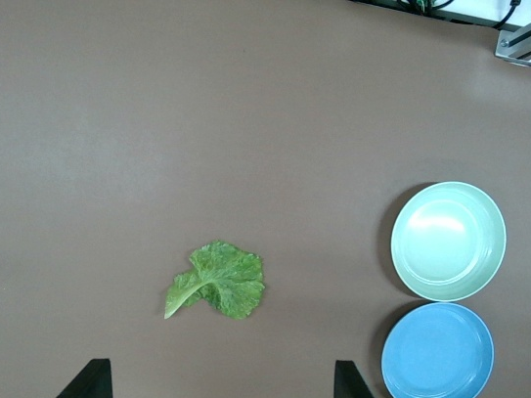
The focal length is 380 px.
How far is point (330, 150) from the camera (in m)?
0.616
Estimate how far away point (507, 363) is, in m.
0.675
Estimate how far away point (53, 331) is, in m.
0.609
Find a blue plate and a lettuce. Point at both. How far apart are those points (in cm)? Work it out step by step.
Blue plate: at (437, 352), depth ≈ 65.5 cm
Lettuce: at (225, 278), depth ≈ 61.1 cm
Gap in the image plane ≈ 39.1 cm
Depth gap = 65.5 − 61.1 = 4.4 cm
Distance = √(gap in the image plane² + depth gap²) = √(39.1² + 4.4²) = 39.3 cm
